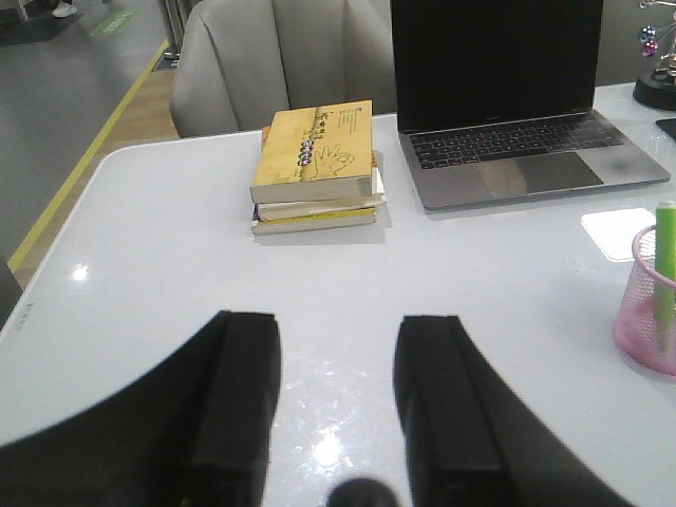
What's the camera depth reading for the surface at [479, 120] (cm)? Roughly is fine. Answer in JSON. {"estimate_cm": 80}
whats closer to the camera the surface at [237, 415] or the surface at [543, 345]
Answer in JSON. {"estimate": "surface at [237, 415]"}
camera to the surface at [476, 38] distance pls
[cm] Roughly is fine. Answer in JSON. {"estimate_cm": 74}
